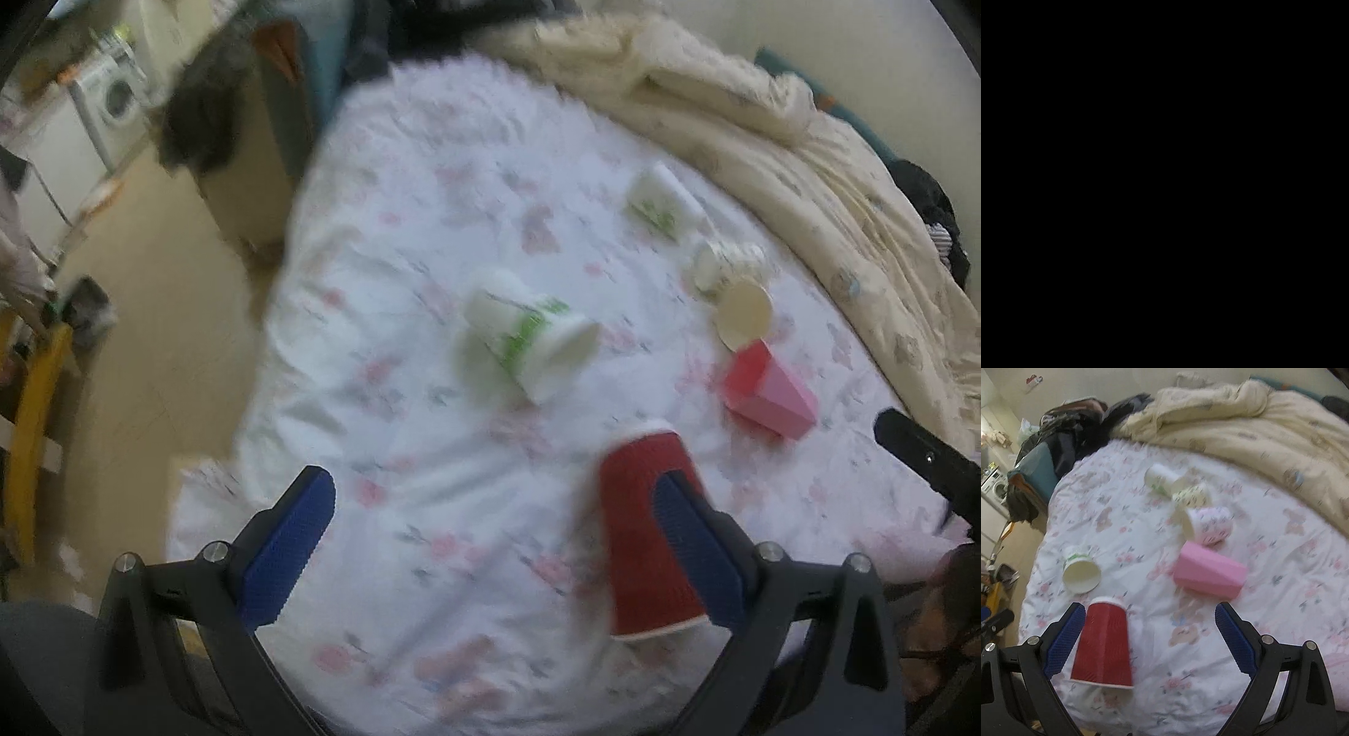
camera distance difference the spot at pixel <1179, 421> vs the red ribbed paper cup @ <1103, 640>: 25 cm
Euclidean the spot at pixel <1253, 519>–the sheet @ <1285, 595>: 15 cm
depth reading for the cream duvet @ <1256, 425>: 38 cm
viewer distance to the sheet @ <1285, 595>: 21 cm
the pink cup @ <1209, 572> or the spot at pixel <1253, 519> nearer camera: The pink cup @ <1209, 572>
